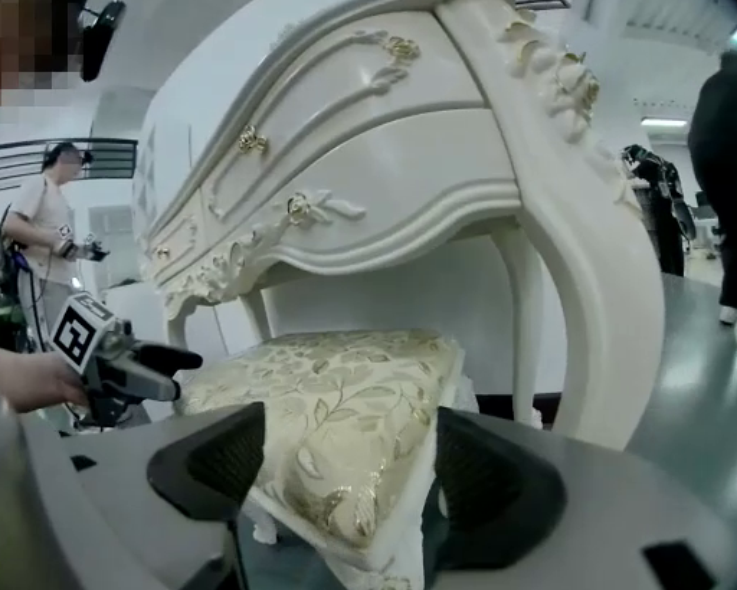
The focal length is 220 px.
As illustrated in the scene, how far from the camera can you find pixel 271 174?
0.192m

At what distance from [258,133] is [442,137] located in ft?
0.665

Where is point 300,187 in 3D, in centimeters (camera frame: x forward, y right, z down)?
(17.0, -5.7, -9.2)

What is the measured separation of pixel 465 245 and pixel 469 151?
1.454 feet

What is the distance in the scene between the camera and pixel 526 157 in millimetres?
114

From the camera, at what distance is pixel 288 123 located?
0.536 ft

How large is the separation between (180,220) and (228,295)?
22.3 centimetres

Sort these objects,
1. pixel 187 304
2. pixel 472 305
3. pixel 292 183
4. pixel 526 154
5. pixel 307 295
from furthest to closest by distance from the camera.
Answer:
pixel 307 295 > pixel 472 305 > pixel 187 304 > pixel 292 183 > pixel 526 154

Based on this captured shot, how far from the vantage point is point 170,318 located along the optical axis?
1.483 ft

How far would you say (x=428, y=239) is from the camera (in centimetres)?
13.6

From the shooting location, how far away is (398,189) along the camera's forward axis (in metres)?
0.135

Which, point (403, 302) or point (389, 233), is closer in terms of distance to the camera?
point (389, 233)

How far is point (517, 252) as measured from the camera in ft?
1.254

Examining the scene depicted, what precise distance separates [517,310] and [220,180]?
0.605 meters

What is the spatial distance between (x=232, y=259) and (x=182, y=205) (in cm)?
22.7

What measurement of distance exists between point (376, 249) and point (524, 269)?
1.270ft

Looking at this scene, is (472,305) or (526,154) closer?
(526,154)

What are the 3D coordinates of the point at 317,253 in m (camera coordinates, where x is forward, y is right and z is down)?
(0.181, -0.043, -0.035)

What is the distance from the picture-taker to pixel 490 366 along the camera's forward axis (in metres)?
0.573

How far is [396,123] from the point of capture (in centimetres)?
12.5

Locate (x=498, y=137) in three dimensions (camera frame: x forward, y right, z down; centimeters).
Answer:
(11.9, 9.0, -10.6)

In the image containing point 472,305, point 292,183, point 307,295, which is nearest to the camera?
point 292,183

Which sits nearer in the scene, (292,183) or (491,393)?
(292,183)
